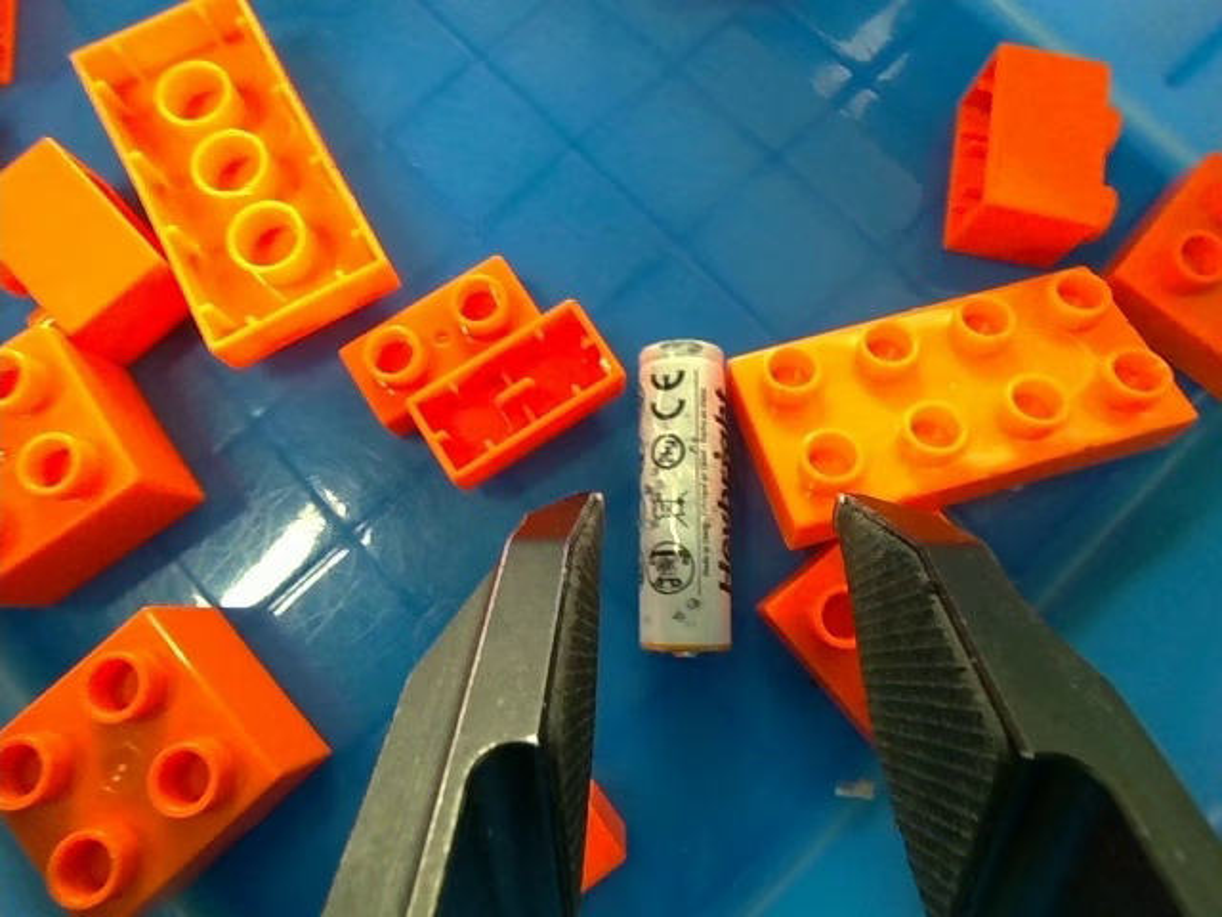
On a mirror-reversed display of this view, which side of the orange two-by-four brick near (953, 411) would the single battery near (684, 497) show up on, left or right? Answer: right
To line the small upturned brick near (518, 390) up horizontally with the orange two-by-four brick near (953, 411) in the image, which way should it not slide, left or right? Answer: left
